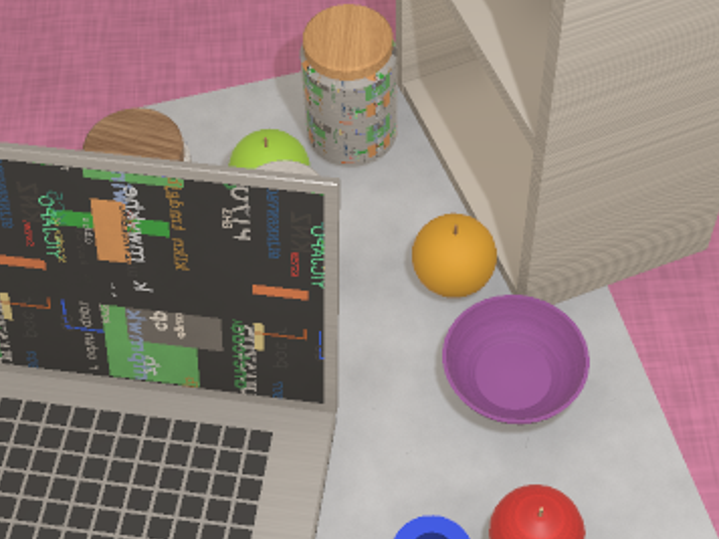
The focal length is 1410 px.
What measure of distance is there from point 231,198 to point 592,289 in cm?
33.0

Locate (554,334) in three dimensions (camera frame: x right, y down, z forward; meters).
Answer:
(0.147, 0.049, 1.070)

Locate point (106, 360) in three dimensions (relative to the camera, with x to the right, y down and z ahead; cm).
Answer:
(-18.7, 6.7, 104.4)

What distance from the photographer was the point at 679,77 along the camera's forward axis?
0.914 metres

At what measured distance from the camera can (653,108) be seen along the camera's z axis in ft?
3.055

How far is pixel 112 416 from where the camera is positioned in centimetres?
104.6

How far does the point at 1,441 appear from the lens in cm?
103.8

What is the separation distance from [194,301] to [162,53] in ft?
1.142

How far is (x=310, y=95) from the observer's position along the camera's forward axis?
1.123 metres

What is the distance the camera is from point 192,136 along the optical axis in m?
1.204

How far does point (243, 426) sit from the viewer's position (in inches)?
40.95

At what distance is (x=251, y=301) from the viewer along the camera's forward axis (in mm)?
982
